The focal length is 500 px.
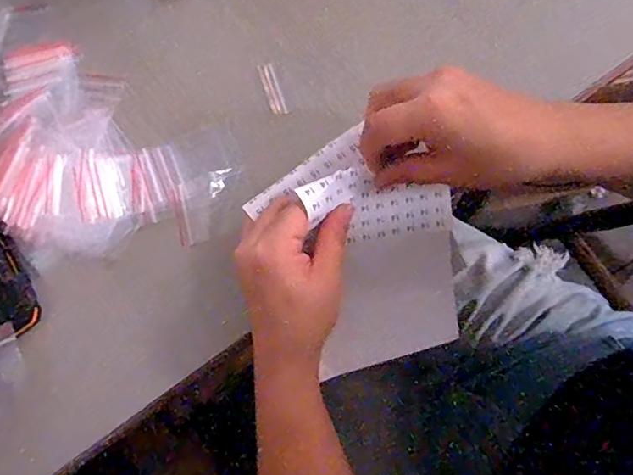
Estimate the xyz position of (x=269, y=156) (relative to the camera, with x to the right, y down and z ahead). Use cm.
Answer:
(-3.8, -6.6, 40.2)

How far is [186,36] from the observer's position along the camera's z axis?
1.428 ft

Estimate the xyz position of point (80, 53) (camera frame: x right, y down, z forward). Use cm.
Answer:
(-21.3, -16.5, 44.3)

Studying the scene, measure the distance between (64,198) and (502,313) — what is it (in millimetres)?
416

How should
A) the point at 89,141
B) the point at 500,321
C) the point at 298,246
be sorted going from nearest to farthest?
the point at 298,246, the point at 89,141, the point at 500,321

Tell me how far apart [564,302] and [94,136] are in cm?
48.6

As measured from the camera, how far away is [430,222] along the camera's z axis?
1.259 feet

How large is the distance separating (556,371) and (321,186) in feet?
1.012

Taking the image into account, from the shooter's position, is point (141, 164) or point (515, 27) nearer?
point (141, 164)

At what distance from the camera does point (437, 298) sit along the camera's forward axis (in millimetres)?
424

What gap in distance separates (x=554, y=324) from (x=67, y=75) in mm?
520

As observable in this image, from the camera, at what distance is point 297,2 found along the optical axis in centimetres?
44.2

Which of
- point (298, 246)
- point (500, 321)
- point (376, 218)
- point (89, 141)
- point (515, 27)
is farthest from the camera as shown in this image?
point (500, 321)

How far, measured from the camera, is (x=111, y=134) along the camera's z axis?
413mm

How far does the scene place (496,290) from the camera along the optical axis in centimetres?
52.0

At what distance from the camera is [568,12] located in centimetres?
43.5

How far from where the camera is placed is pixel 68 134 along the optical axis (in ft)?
1.351

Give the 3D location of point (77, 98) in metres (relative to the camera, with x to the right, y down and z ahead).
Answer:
(-0.206, -0.119, 0.426)

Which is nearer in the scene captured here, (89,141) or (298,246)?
(298,246)

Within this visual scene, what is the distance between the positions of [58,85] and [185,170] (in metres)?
0.146

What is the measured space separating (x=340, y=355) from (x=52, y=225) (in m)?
0.245

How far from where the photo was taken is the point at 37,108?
0.427 metres

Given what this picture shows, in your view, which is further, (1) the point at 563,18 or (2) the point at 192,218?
(1) the point at 563,18
